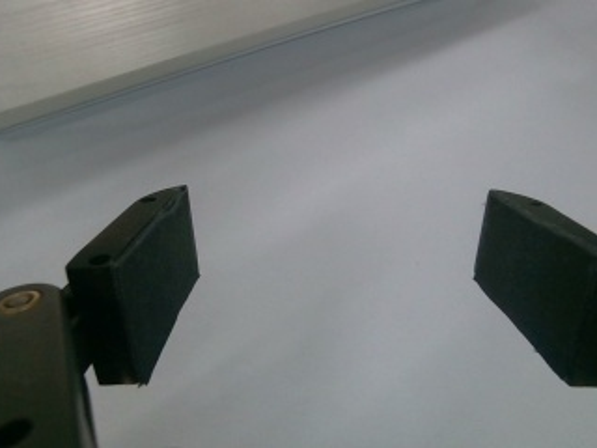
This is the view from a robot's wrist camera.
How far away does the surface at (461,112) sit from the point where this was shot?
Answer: Somewhere near 9.9 in.
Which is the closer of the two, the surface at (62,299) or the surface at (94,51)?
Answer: The surface at (62,299) is the nearer one.
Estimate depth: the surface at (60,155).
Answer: I'd say 7.8 in.
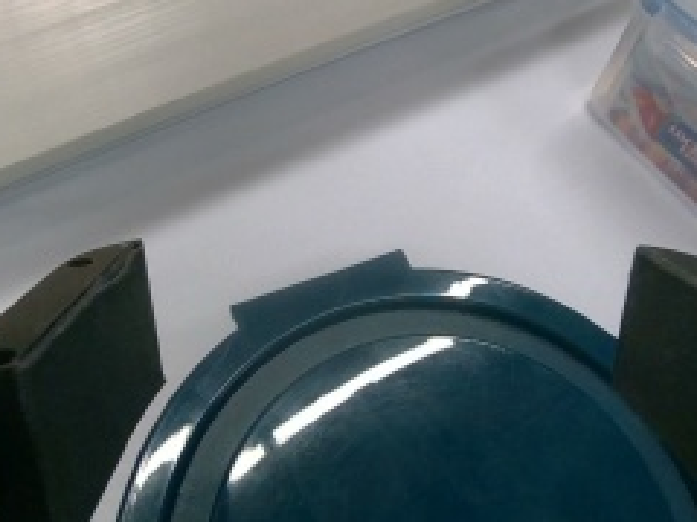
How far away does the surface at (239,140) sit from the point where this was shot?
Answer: Somewhere near 11.0 in.
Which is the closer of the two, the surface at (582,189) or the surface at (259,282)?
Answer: The surface at (259,282) is the nearer one.
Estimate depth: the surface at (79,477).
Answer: I'd say 3.4 in.
